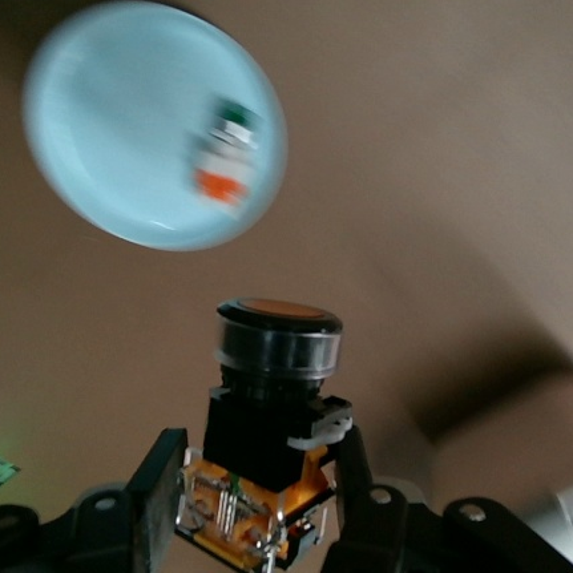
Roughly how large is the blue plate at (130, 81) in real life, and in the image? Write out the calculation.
True size ~ 20.2 cm
Edge pixels: (31, 63), (277, 187)
Size in pixels = sqrt((277 - 31)**2 + (187 - 63)**2) = 275 px
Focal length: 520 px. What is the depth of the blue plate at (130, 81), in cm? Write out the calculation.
Depth = focal length * true size / size in pixels = 520 * 20.2 / 275 = 38.2 cm
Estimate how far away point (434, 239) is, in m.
0.438
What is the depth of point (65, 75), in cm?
36.9
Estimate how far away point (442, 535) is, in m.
0.108
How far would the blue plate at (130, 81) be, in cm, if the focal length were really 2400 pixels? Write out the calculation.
Depth = focal length * true size / size in pixels = 2400 * 20.2 / 275 = 176.3 cm
